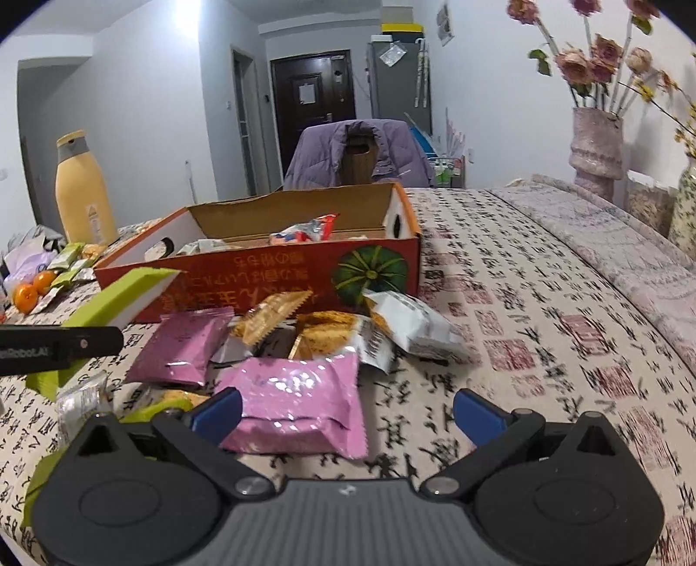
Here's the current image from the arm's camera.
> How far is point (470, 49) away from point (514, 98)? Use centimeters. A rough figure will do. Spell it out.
Sixty-seven centimetres
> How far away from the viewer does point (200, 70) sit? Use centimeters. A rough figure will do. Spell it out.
One hundred ninety-six centimetres
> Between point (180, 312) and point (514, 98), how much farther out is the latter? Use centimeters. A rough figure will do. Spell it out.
Seventy-three centimetres
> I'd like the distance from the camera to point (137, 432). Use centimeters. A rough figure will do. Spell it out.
Seven centimetres
